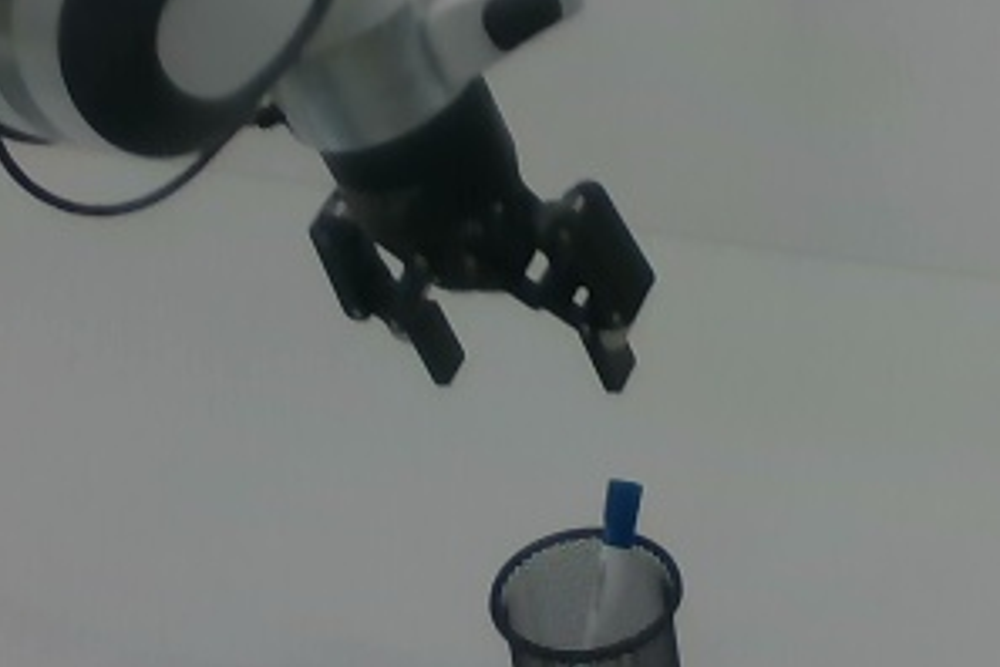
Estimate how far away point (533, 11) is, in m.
0.80
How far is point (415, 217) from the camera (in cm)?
82.8
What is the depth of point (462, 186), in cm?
82.5
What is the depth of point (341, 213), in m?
0.90
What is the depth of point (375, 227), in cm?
84.1
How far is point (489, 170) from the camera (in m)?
0.83
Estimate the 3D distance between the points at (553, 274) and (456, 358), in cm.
10.5
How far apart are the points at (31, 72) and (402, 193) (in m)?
0.18
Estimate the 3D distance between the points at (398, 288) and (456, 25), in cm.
15.2
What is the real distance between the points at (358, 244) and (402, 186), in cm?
9.2
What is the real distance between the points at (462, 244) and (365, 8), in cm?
13.4
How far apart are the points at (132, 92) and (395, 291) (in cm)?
23.4
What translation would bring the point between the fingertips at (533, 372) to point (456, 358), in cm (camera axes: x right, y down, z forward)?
-3.6, -0.6, 2.5
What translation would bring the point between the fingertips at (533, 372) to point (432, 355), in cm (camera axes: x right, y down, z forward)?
-4.6, -0.8, 0.8
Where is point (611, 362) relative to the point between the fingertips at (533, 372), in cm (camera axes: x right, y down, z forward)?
3.3, -0.5, -4.0
